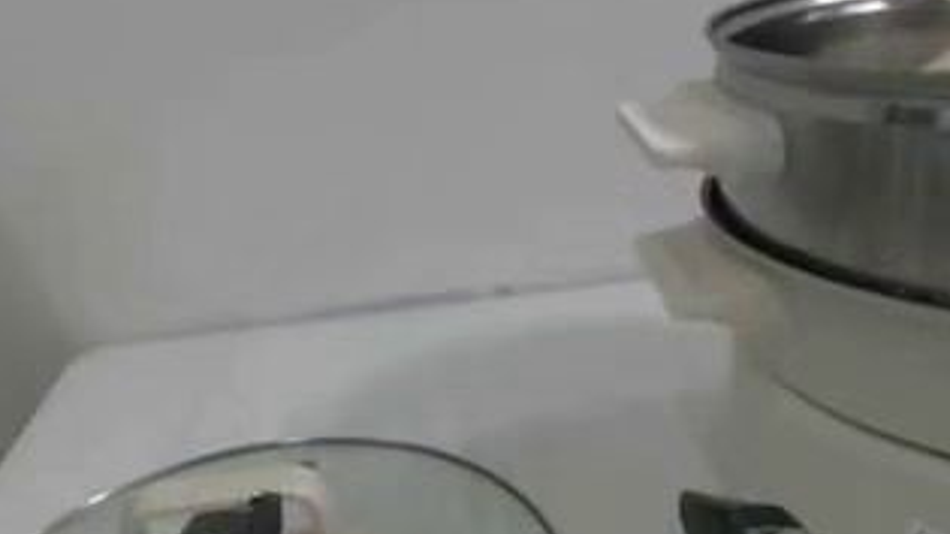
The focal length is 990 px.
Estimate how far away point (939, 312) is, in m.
0.30
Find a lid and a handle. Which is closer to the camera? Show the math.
Lid: pixel (411, 529), depth ≈ 48.0 cm
Handle: pixel (701, 131), depth ≈ 35.1 cm
Depths: 35.1 < 48.0
Closer to the camera: handle
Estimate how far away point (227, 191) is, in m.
0.71
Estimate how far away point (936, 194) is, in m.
0.29
